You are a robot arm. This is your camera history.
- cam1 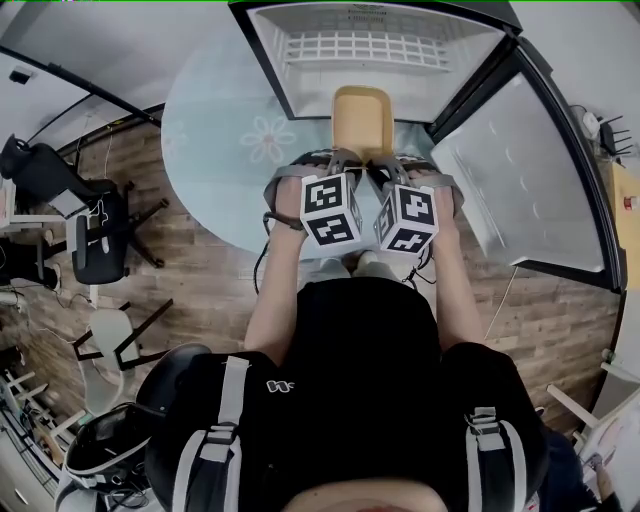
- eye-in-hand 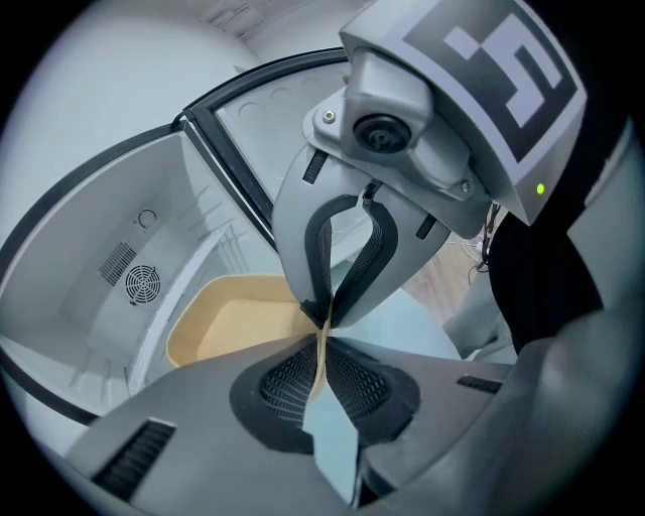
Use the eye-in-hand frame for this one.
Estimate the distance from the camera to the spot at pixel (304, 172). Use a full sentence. The range from the camera to the spot at pixel (304, 172) is 3.3in.
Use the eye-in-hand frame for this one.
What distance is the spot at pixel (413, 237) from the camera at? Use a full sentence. Along the camera's viewing axis, the spot at pixel (413, 237) is 3.6in out.
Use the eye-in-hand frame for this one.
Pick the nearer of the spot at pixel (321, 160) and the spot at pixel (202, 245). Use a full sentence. Of the spot at pixel (321, 160) and the spot at pixel (202, 245), nearest the camera position is the spot at pixel (321, 160).
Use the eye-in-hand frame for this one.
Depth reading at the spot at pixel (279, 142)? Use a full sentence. In camera coordinates, the spot at pixel (279, 142) has a depth of 8.6in.
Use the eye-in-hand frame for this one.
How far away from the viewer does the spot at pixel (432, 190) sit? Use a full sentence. The range from the camera to the spot at pixel (432, 190) is 2.8in.
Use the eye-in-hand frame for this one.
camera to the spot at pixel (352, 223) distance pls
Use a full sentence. The depth of the spot at pixel (352, 223) is 16.2in.
